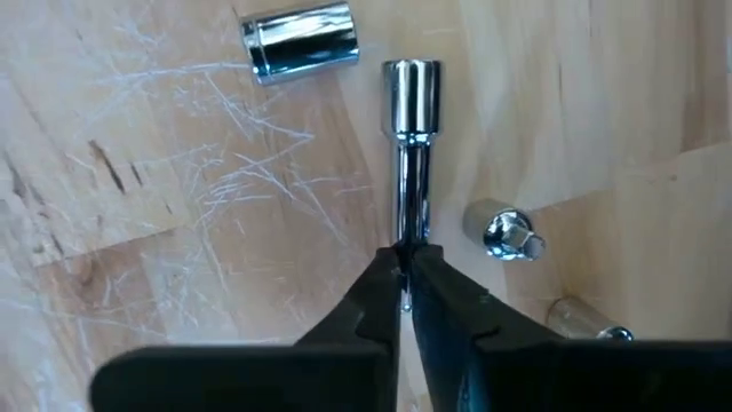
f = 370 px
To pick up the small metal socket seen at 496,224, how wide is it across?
Approximately 0.6 inches.
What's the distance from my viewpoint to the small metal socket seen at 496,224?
Approximately 4.1 inches.
